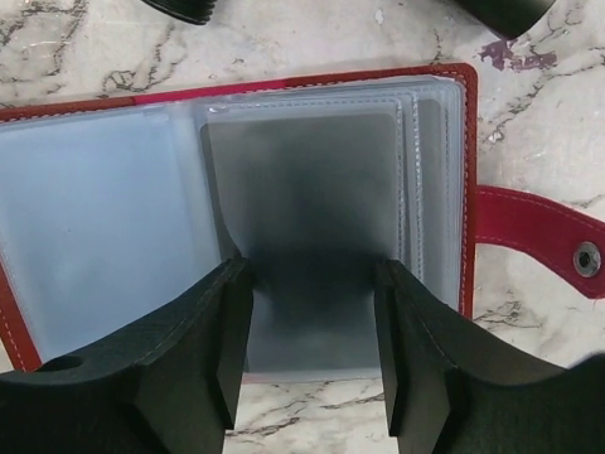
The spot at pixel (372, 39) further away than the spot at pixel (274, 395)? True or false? False.
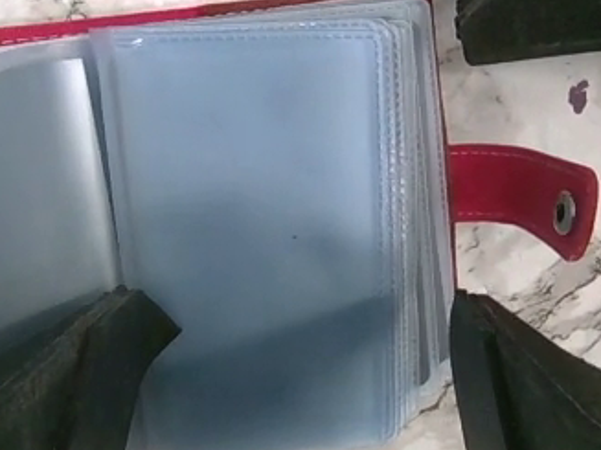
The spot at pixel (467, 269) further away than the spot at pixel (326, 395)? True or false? True.
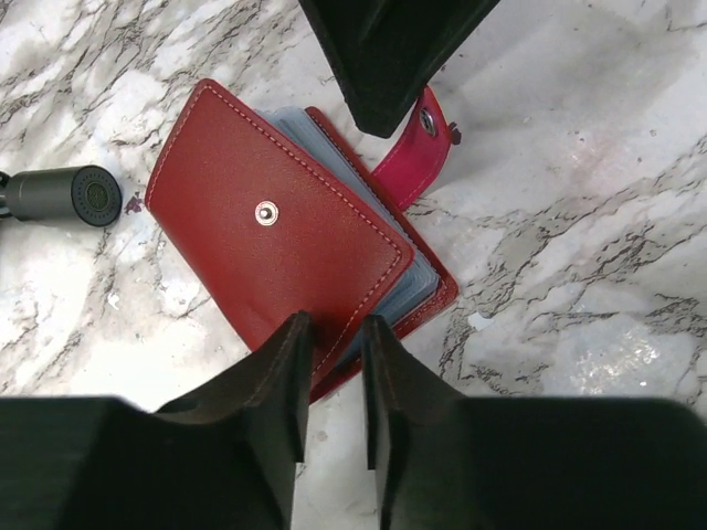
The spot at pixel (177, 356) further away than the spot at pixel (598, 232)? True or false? True.
